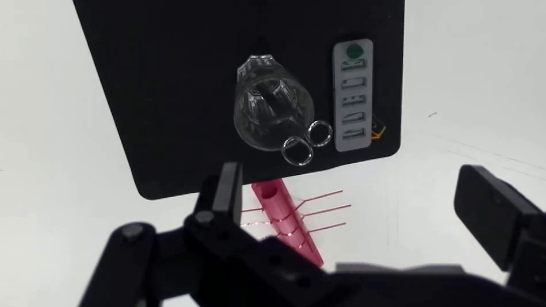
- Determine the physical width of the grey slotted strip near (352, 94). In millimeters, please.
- Roughly 51 mm.
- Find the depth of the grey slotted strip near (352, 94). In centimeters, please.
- The depth is 50.6 cm.
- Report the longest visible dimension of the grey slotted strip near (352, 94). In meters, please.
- My estimate is 0.149 m.
